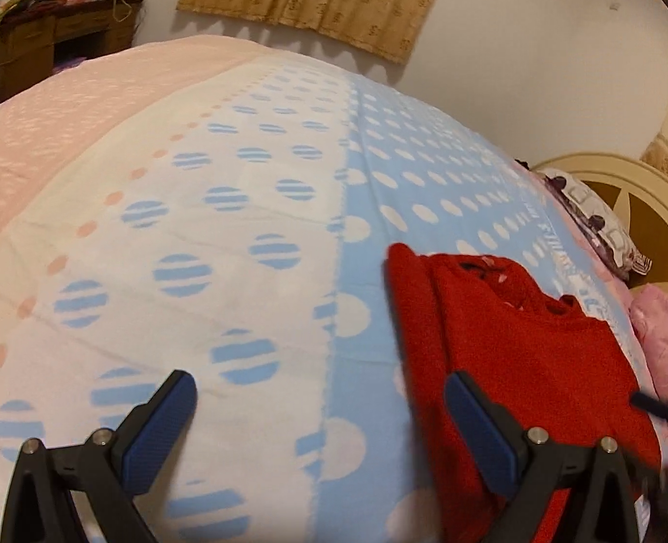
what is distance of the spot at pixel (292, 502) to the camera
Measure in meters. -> Measured from the camera, the spot at pixel (292, 502) is 0.084 m away.
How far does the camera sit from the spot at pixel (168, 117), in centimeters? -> The z-distance from the camera to the spot at pixel (168, 117) is 23.8 cm.
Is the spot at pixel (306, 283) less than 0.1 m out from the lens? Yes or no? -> no
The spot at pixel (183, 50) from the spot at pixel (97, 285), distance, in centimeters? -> The spot at pixel (183, 50) and the spot at pixel (97, 285) are 69.7 cm apart.
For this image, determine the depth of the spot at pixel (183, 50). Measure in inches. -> The depth of the spot at pixel (183, 50) is 19.3 in.
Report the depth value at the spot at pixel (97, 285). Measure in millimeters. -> The spot at pixel (97, 285) appears at a camera distance of 109 mm.
